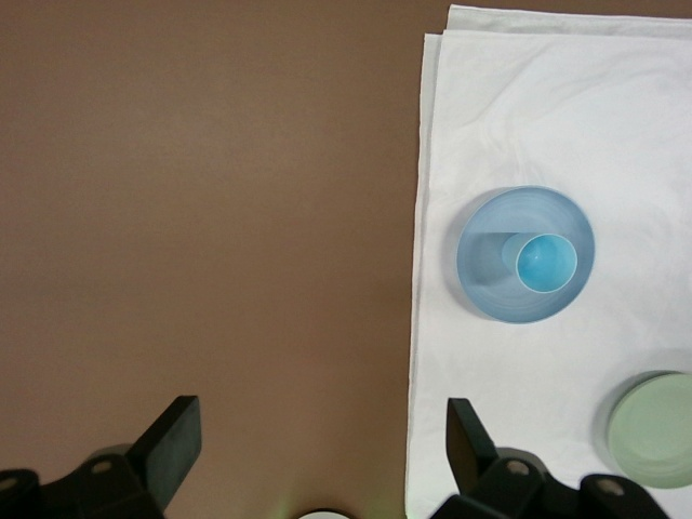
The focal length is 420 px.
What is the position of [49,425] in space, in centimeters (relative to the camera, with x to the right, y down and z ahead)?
(-47.9, 25.7, 66.3)

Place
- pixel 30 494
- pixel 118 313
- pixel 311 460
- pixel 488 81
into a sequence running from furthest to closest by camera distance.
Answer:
pixel 311 460, pixel 118 313, pixel 488 81, pixel 30 494

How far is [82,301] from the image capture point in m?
0.622

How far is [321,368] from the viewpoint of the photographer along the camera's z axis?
0.644 m

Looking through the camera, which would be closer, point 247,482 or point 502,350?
point 502,350

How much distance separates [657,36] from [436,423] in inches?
24.58

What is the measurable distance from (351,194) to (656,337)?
0.514 meters

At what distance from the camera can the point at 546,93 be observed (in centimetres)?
56.5

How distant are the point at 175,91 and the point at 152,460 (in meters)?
0.563

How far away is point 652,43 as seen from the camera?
1.814 ft

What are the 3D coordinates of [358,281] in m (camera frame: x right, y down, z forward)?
(0.013, 0.026, 0.618)

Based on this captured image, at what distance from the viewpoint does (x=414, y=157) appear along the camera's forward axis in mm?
582

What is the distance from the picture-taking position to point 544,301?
0.609 m

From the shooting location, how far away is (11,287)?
0.617 metres

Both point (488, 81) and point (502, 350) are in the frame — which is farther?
point (502, 350)

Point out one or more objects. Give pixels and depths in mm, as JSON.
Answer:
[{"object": "plate", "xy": [483, 270], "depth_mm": 606}, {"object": "cup", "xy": [545, 262], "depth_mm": 564}]

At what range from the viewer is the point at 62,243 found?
0.605m

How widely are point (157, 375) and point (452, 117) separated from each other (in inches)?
22.87
